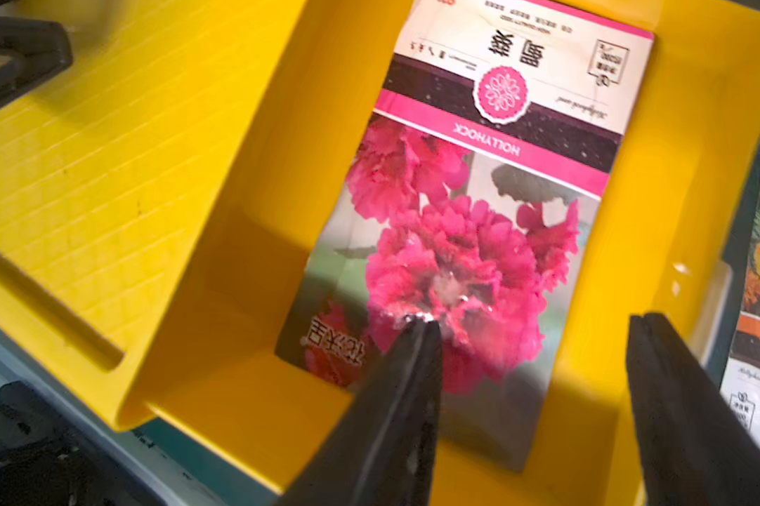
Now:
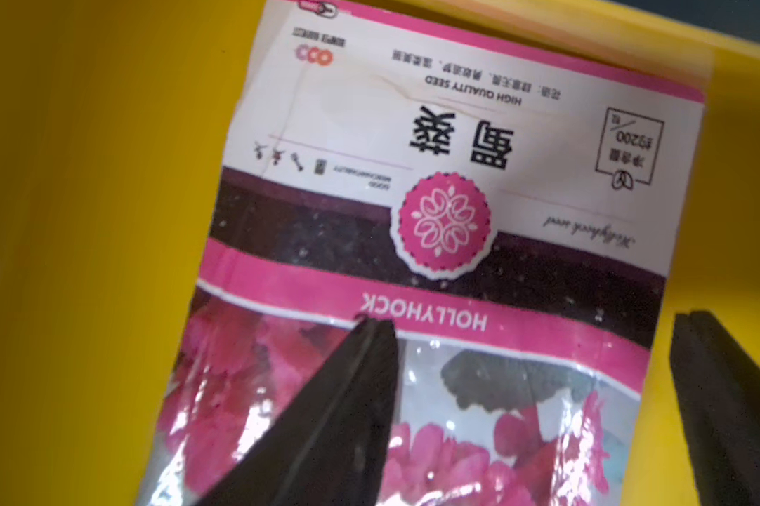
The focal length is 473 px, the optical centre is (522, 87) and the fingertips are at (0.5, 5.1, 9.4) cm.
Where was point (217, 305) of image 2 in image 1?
[382, 120]
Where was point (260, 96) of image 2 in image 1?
[416, 18]
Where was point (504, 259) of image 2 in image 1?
[532, 118]
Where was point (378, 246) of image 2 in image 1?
[466, 100]
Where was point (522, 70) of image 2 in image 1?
[552, 16]
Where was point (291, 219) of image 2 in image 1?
[425, 79]
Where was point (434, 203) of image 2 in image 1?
[497, 82]
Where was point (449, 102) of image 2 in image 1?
[511, 29]
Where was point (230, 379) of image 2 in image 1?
[384, 157]
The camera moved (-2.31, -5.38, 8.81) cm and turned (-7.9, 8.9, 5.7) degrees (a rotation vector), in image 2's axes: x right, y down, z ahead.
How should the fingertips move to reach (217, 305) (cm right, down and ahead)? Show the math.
In image 1: (382, 120)
Lens distortion: small
Corrected for the turn = (382, 120) rotated by (7.9, -8.9, -5.7) degrees = (299, 73)
Parallax in y = 73 - 305 = -232 px
Pixels from centre = 73 - 87 = -14 px
Depth = (focal length × move down - pixels from centre × move ahead) / parallax = (473 × (-5.38) - (-14) × 8.81) / (-232) = (-2544.74 - (-123.34)) / (-232) = -2421.4 / (-232) = 10.4 cm
Right of the camera ≈ -6.7 cm
Down from the camera ≈ 4.5 cm
Offset = (right, down, depth) - fingertips = (-6.7, 4.5, 10.4) - (0.5, 5.1, 9.4) = (-7.2, -0.6, 1.0) cm
If I closed now, would that point be between the fingertips? no
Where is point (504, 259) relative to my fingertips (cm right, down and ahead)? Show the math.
In image 1: (532, 118)
Lens distortion: small
Corrected for the turn = (532, 118) rotated by (7.9, -8.9, -5.7) degrees = (458, 55)
Parallax in y = 55 - 259 = -204 px
Pixels from centre = 55 - 87 = -32 px
Depth = (focal length × move down - pixels from centre × move ahead) / parallax = (473 × (-5.38) - (-32) × 8.81) / (-204) = (-2544.74 - (-281.92)) / (-204) = -2262.82 / (-204) = 11.1 cm
Right of the camera ≈ -0.4 cm
Down from the camera ≈ 3.8 cm
Offset = (right, down, depth) - fingertips = (-0.4, 3.8, 11.1) - (0.5, 5.1, 9.4) = (-0.9, -1.3, 1.7) cm
If I closed now, would that point be between the fingertips? no
